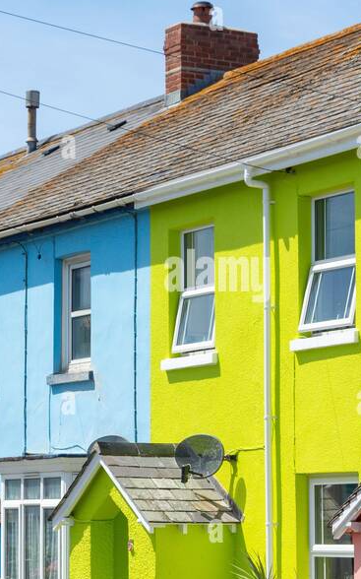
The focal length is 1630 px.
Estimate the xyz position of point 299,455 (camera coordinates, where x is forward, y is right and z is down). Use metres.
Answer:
(17.19, 1.26, 1.75)

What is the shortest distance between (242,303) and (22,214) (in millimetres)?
5731

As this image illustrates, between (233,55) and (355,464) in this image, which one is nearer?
(355,464)

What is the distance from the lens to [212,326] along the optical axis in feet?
62.6

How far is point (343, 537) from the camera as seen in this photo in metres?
16.5

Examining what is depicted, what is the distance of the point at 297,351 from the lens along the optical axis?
1726 cm

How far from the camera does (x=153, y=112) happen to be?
25.8 metres

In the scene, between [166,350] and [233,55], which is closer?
[166,350]

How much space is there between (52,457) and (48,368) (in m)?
1.97

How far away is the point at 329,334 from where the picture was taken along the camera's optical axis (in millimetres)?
16761

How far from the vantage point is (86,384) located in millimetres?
21435

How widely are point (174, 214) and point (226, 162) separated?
1.54 meters

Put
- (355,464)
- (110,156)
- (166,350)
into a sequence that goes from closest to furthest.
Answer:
1. (355,464)
2. (166,350)
3. (110,156)

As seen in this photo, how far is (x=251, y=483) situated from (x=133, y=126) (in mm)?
9101

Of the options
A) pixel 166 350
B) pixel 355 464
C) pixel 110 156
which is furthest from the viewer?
pixel 110 156

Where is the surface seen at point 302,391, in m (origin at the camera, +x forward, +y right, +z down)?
(17.24, 1.29, 1.08)

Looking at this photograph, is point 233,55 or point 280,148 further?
point 233,55

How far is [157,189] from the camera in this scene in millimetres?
19241

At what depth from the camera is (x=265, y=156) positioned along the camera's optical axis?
686 inches

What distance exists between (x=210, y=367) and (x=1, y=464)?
410 centimetres

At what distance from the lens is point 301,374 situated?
17.3 meters

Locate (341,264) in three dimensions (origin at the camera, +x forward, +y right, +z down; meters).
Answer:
(17.08, 1.69, -0.26)

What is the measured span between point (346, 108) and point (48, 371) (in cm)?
680
